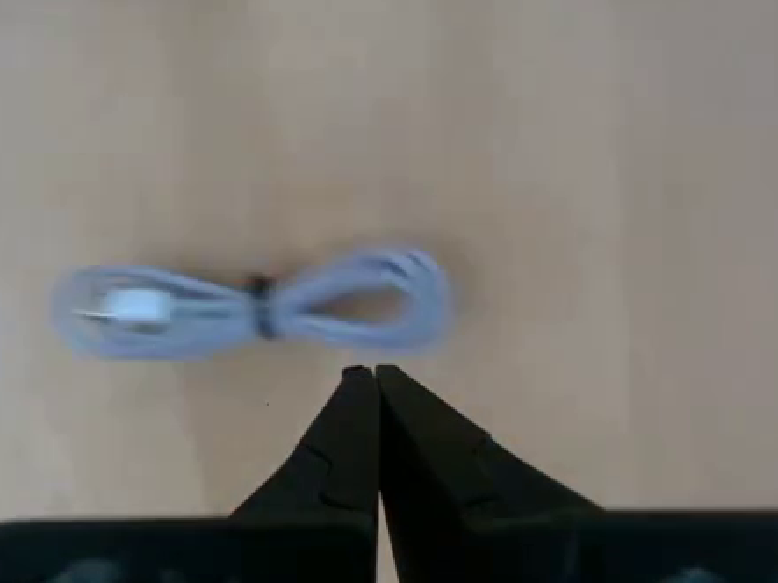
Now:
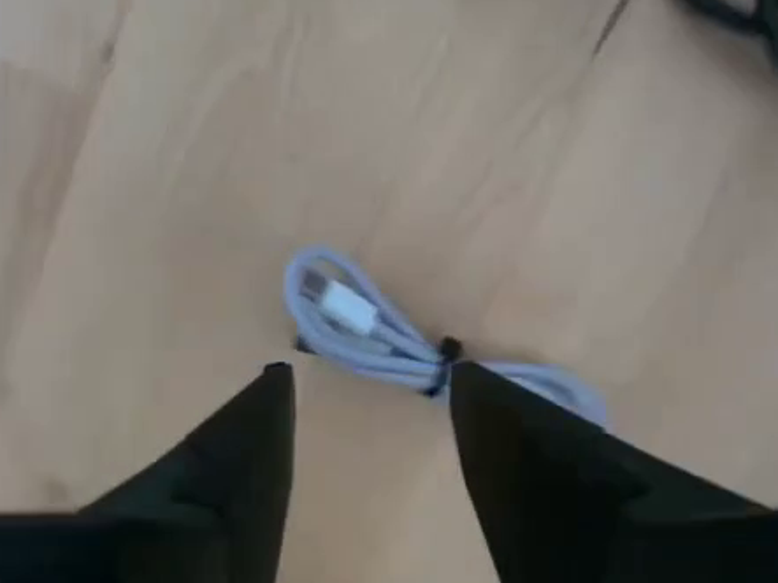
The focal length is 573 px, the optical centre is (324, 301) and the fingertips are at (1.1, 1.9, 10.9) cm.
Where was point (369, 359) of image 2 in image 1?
[189, 337]
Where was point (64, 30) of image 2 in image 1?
out of view
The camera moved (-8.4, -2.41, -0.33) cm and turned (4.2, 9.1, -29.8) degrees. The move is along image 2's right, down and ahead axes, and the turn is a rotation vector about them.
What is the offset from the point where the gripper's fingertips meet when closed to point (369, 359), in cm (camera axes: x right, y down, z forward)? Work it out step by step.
Same point in image 1: (189, 337)
Lens distortion: small
Without the rotation = (189, 337) rotated by (-4.2, -9.1, 29.8) degrees = (81, 280)
Shift in x = 81 - 369 = -288 px
Pixels from centre = 81 - 324 = -243 px
Depth = (focal length * move right - pixels from centre * move ahead) / shift = (573 * (-8.4) - (-243) * (-0.33)) / (-288) = (-4813.2 - 80.19) / (-288) = -4893.39 / (-288) = 17.0 cm
Right of the camera = (x - centre x) * depth / focal length = (369 - 324) * 17.0 / 573 = 1.3 cm
Down from the camera = (y - centre y) * depth / focal length = (359 - 301) * 17.0 / 573 = 1.7 cm
Offset = (right, down, depth) - fingertips = (1.3, 1.7, 17.0) - (1.1, 1.9, 10.9) = (0.2, -0.2, 6.1) cm
Between the fingers? no
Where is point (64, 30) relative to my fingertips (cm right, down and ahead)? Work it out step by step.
Same point in image 1: out of view, so can't triangulate
Depth by eye: about 17.5 cm
Right of the camera = (x - centre x) * depth / focal length = (64 - 324) * 17.5 / 573 = -7.9 cm
Down from the camera = (y - centre y) * depth / focal length = (30 - 301) * 17.5 / 573 = -8.3 cm
Offset = (right, down, depth) - fingertips = (-7.9, -8.3, 17.5) - (1.1, 1.9, 10.9) = (-9.0, -10.2, 6.6) cm
Between the fingers? no
